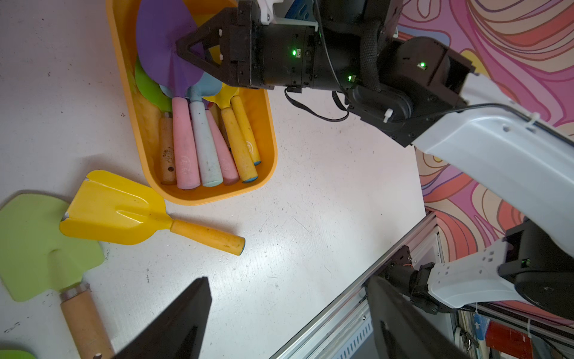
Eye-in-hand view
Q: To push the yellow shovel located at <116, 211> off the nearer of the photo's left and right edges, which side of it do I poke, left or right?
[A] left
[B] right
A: B
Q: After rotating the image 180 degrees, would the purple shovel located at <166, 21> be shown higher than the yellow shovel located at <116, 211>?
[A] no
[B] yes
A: A
